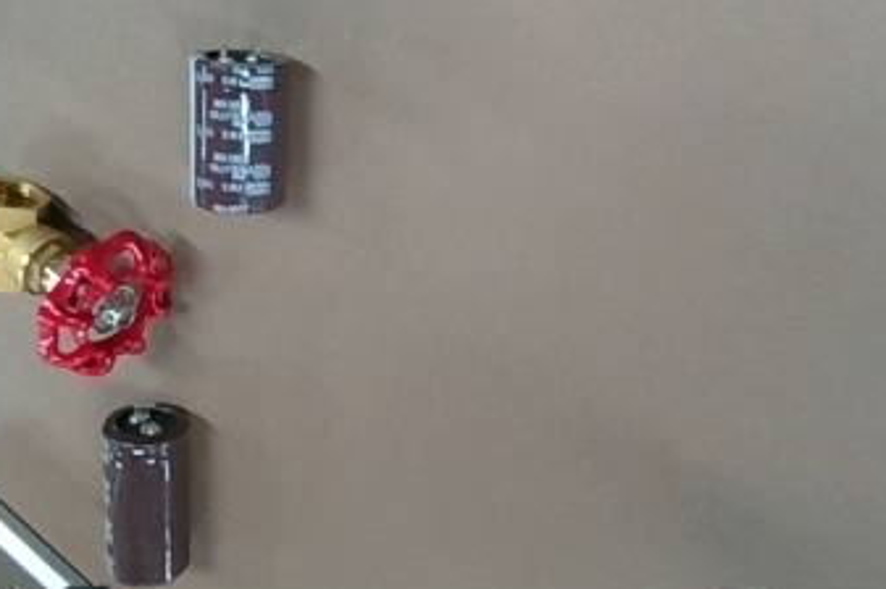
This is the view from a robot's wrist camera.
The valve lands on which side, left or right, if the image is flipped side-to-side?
right
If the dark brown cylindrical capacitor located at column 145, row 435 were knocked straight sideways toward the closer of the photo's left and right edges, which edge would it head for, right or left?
left
